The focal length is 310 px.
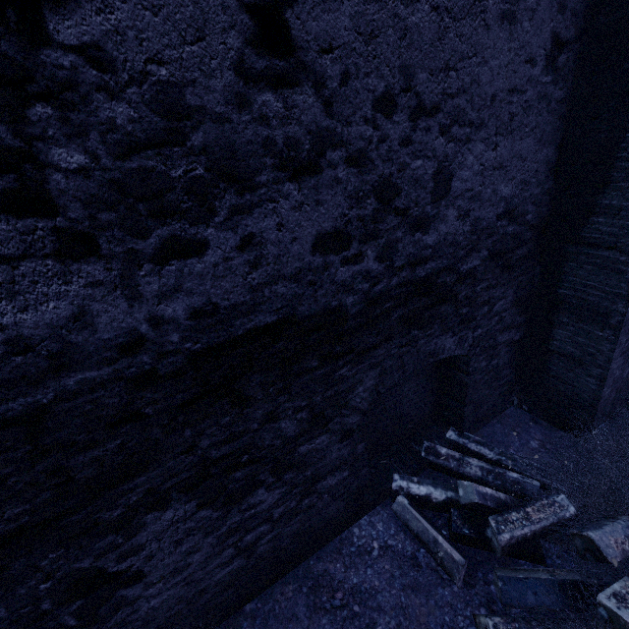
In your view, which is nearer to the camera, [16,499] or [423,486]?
[16,499]

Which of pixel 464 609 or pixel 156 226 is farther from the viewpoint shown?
pixel 464 609

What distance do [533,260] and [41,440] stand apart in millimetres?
4197

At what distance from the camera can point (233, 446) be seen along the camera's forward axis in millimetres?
2051

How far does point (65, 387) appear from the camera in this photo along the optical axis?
57.3 inches

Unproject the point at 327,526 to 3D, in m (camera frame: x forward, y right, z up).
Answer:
(2.90, 0.12, -1.95)

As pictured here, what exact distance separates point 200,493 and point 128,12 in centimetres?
245

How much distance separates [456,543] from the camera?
2.86 meters

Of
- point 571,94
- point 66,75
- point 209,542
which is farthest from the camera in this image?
point 571,94

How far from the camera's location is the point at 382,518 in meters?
3.15

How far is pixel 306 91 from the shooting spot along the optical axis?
62.4 inches

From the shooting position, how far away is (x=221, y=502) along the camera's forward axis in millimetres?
2150

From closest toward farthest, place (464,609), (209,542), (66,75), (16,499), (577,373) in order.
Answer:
1. (66,75)
2. (16,499)
3. (209,542)
4. (464,609)
5. (577,373)

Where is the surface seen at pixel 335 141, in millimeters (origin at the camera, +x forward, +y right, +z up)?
(1749, 118, 965)

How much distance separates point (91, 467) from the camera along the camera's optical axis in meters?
1.62

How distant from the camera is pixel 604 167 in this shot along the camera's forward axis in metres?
2.74

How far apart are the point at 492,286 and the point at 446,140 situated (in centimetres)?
154

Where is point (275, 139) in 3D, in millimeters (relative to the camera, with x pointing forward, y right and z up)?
(1580, -195, 881)

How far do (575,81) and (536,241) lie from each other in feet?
4.47

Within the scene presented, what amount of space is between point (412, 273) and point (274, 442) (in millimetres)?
1611

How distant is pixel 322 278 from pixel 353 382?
0.93 metres

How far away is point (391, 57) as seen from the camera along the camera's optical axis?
5.79 ft

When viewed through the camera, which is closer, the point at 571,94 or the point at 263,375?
the point at 263,375
